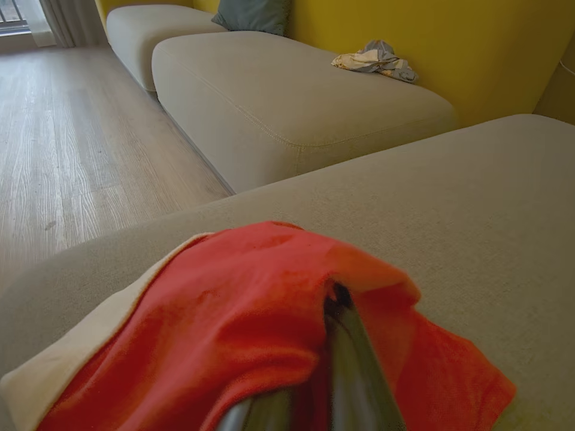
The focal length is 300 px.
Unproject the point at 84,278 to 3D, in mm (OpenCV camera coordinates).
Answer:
(-190, 60, 289)

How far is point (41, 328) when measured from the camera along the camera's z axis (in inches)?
9.92

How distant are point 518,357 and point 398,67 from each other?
739 mm

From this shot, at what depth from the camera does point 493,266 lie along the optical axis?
0.904ft

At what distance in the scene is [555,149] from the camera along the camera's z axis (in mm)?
472

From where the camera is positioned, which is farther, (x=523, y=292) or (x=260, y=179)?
(x=260, y=179)

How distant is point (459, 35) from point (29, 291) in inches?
36.28

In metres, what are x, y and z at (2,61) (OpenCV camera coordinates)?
(-2.015, -1.089, 2.131)

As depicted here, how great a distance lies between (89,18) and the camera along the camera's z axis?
2413mm

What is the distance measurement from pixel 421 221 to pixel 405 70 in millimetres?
588

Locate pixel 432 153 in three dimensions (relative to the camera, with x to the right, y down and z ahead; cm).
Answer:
(23.4, -10.0, 45.9)

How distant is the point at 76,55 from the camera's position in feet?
7.358

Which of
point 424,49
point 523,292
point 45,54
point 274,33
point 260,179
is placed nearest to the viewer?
point 523,292

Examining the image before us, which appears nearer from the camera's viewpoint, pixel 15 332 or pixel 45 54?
pixel 15 332

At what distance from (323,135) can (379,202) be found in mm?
244

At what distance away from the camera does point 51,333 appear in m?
0.246

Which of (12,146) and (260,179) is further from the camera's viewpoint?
(12,146)

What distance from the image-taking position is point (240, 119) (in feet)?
2.149

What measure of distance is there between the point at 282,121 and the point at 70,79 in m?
1.880

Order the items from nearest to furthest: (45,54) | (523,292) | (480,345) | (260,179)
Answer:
(480,345)
(523,292)
(260,179)
(45,54)

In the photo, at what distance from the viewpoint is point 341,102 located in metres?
0.623

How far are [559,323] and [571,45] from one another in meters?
0.863

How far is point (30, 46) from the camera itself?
2.373m
